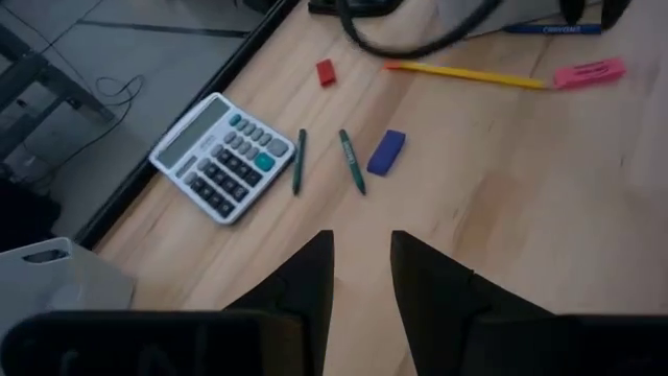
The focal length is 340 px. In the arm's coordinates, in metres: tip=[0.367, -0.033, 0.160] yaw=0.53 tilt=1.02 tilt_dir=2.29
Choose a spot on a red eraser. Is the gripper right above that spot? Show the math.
Red eraser: at (326, 71)
Where the gripper would land: (421, 355)
Gap right in the picture: about -0.068 m
Gap up in the picture: about 0.332 m
Picture right, in the arm's axes = (cos(yaw), sin(yaw)) = (cos(0.53), sin(0.53)) = (0.863, 0.506)
Picture up, in the arm's axes = (-sin(yaw), cos(yaw)) = (-0.506, 0.863)
Move = gap right * picture right + gap up * picture up = -0.068 * (0.863, 0.506) + 0.332 * (-0.506, 0.863) = (-0.227, 0.252) m
Goal = tip + move = (0.367, -0.033) + (-0.227, 0.252) = (0.140, 0.219) m
Length of the move = sqrt((-0.227)^2 + 0.252^2) = 0.339 m
Lined up (within 0.02 m)? 0.339 >= 0.02, so no
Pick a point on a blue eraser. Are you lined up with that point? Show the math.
Blue eraser: at (386, 151)
Where the gripper would land: (421, 355)
Gap right in the picture: about -0.005 m
Gap up in the picture: about 0.181 m
Picture right, in the arm's axes = (cos(yaw), sin(yaw)) = (cos(0.53), sin(0.53)) = (0.863, 0.506)
Picture up, in the arm's axes = (-sin(yaw), cos(yaw)) = (-0.506, 0.863)
Move = gap right * picture right + gap up * picture up = -0.005 * (0.863, 0.506) + 0.181 * (-0.506, 0.863) = (-0.096, 0.154) m
Goal = tip + move = (0.367, -0.033) + (-0.096, 0.154) = (0.271, 0.121) m
Length of the move = sqrt((-0.096)^2 + 0.154^2) = 0.181 m
Lined up (within 0.02 m)? 0.181 >= 0.02, so no
